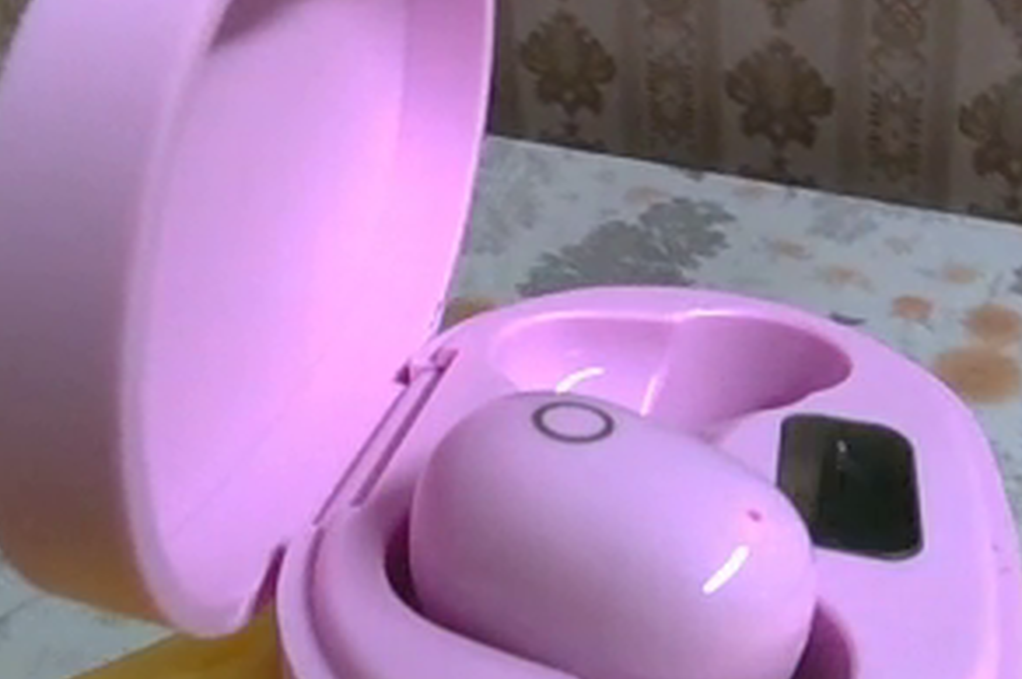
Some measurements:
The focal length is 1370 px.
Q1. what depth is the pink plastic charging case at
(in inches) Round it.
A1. 3

